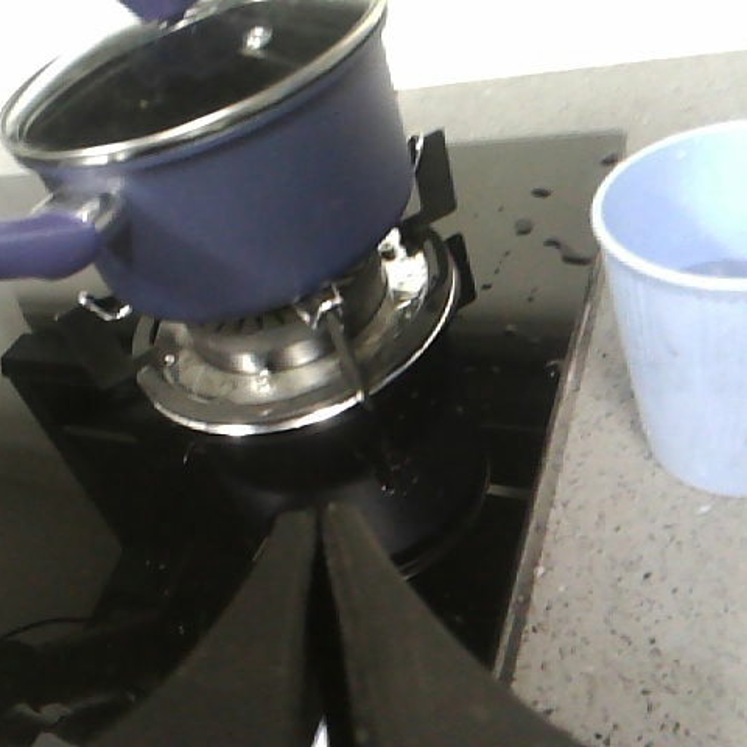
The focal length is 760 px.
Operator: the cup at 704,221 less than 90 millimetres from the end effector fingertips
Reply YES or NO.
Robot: NO
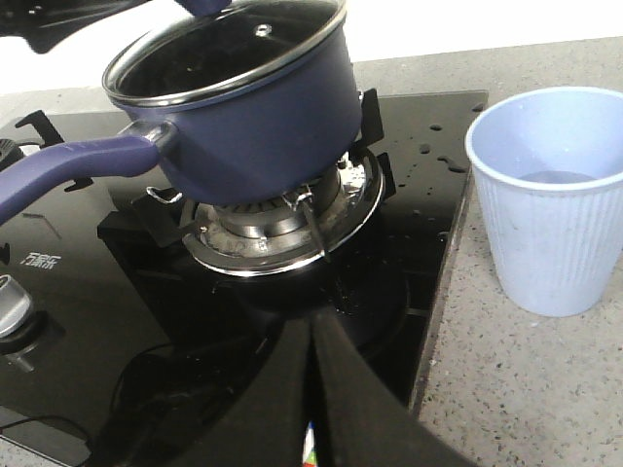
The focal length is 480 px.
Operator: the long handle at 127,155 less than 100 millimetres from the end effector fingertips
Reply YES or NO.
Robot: NO
